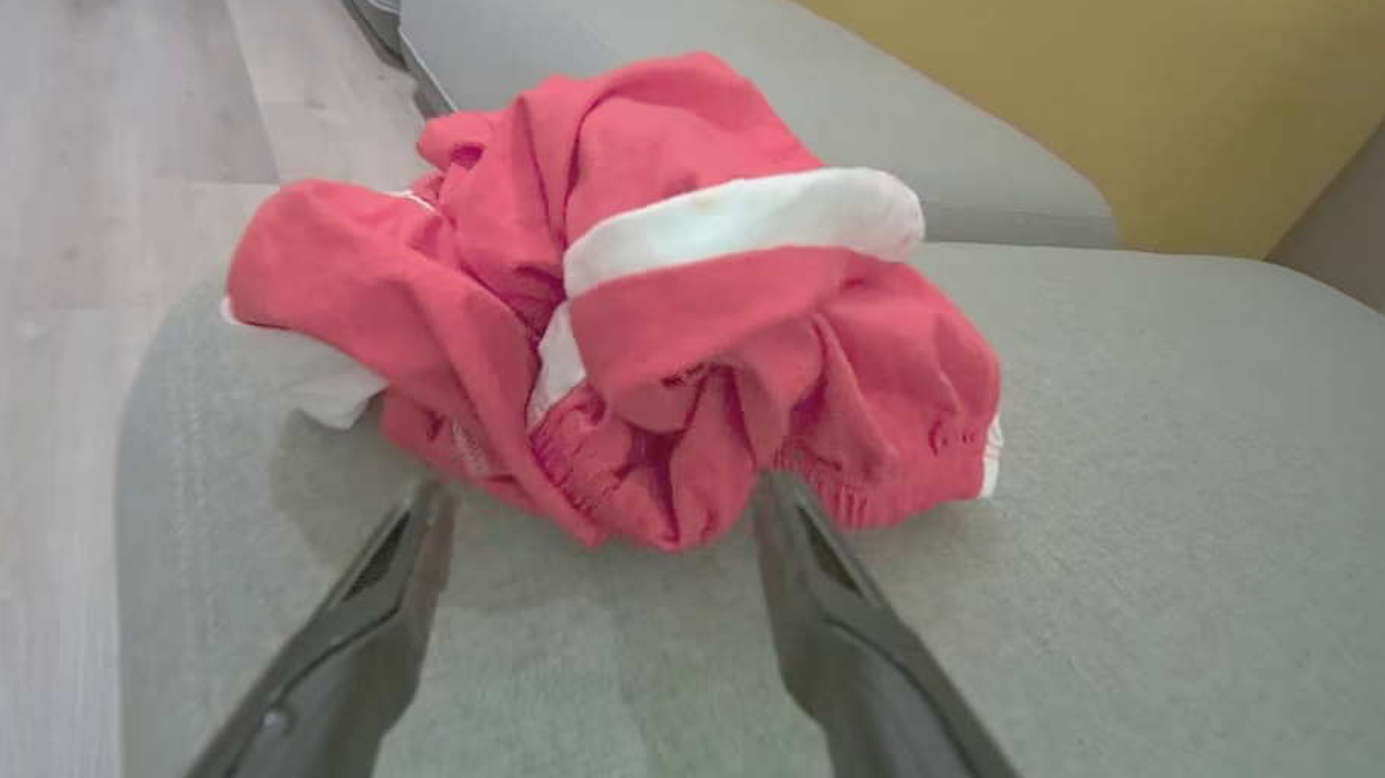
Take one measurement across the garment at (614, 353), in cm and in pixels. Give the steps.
Physical size: about 12.8 cm
Opposite edges: (580, 82), (638, 541)
Size in pixels = sqrt((638 - 580)^2 + (541 - 82)^2) = 463 px
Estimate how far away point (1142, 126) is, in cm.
90.5
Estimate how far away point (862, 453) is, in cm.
20.3
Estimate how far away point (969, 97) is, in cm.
107.8
